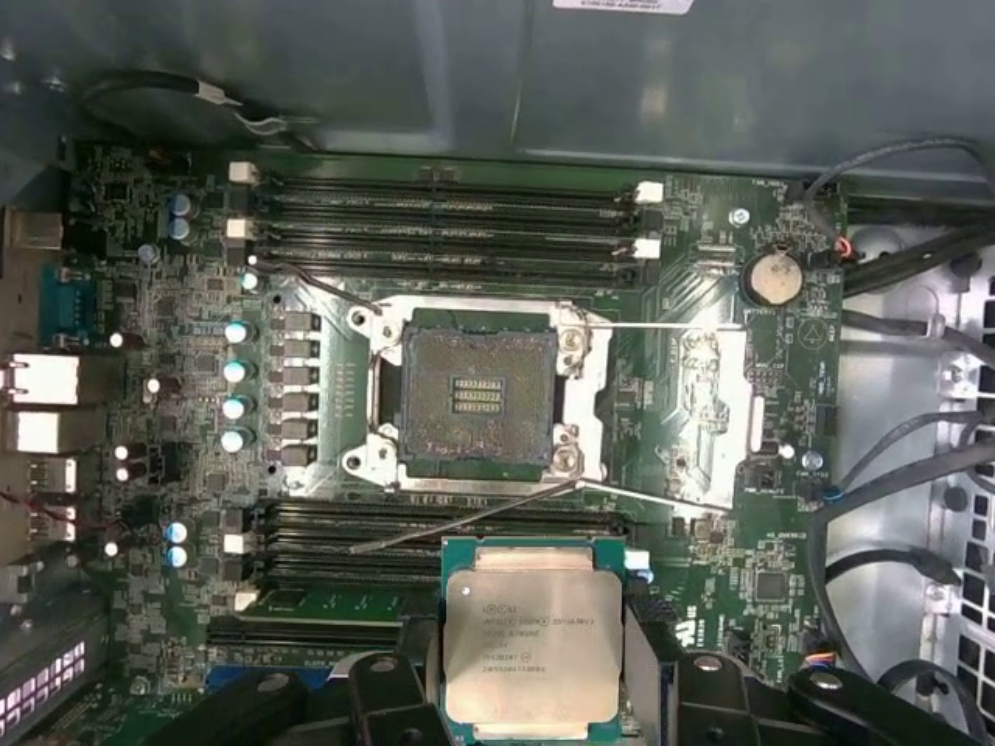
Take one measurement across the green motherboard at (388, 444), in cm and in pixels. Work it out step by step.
Physical span ≈ 28.6 cm
Opposite edges: (111, 444), (830, 444)
Span in pixels = 830 - 111 = 719 px
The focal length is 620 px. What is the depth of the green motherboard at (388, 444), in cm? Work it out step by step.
Distance = focal length × physical span / span in pixels = 620 × 28.6 / 719 = 24.7 cm
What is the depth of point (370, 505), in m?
0.242
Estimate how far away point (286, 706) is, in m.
0.095
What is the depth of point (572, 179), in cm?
23.9
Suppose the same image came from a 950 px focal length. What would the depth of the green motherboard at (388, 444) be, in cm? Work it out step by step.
Distance = focal length × physical span / span in pixels = 950 × 28.6 / 719 = 37.8 cm
